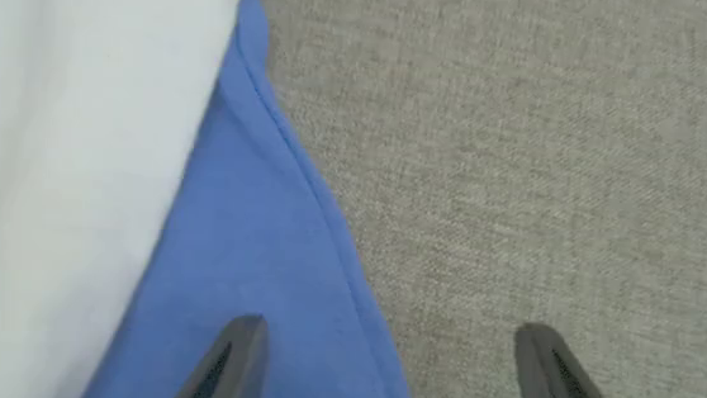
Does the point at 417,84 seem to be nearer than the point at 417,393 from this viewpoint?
No

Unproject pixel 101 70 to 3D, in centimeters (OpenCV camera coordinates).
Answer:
(-4.7, -2.4, 12.2)

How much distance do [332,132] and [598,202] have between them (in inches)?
2.18

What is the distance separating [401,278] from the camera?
11.7cm

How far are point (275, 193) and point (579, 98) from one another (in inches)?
2.68

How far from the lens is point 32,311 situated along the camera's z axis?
10.3 cm

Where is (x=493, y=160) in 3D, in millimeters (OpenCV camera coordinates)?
(28, -7, 128)

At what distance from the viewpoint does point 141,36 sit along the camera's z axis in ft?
0.411

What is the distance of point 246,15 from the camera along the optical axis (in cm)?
13.1

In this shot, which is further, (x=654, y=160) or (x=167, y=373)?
(x=654, y=160)

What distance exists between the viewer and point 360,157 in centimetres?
12.6

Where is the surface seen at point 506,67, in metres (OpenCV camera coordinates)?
(0.033, -0.027, 0.136)

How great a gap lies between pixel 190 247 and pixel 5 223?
32 millimetres

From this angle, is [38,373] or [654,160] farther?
[654,160]

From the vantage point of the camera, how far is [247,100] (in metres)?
0.122

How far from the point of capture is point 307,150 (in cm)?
12.7

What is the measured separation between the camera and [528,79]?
5.33 inches

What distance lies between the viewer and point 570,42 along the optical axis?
0.461 ft

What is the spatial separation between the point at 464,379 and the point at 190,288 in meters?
0.053

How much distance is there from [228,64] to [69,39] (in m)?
0.030

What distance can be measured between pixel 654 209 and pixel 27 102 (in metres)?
0.124
